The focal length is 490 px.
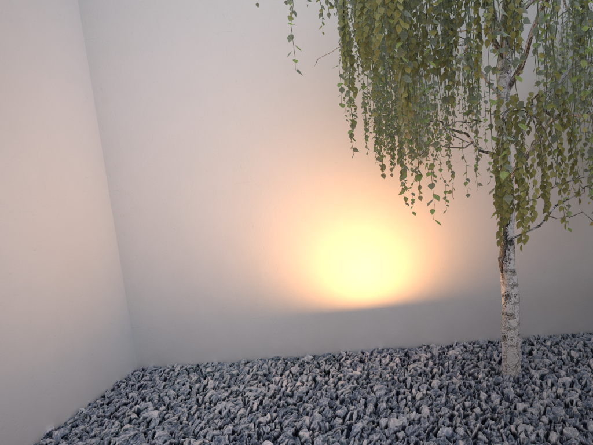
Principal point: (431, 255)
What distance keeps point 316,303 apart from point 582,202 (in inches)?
72.3

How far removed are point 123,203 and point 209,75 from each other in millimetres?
947

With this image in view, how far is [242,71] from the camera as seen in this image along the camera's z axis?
115 inches

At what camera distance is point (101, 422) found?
2.50m

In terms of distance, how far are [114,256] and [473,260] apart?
2245mm

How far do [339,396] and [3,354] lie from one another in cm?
152

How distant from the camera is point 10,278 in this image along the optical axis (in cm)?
223

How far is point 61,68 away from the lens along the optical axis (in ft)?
8.65

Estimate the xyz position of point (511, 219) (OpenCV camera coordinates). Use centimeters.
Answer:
(41, -19, 260)

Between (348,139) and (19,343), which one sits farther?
(348,139)

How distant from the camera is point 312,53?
9.56ft

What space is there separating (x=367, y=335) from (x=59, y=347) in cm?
166

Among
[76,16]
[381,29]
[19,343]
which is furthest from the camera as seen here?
[76,16]

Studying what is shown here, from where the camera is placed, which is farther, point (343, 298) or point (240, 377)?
point (343, 298)

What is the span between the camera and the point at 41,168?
8.05ft

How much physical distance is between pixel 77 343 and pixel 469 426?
2.17m

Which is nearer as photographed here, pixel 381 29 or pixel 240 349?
pixel 381 29

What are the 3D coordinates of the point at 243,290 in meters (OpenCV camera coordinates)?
(-1.22, 0.23, 3.14)

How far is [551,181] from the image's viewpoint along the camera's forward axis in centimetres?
312

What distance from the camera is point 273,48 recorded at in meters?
2.90

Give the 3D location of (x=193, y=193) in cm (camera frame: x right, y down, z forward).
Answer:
(-150, -38, 302)

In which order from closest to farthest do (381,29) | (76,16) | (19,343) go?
(381,29)
(19,343)
(76,16)

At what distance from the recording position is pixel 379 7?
1.38 m
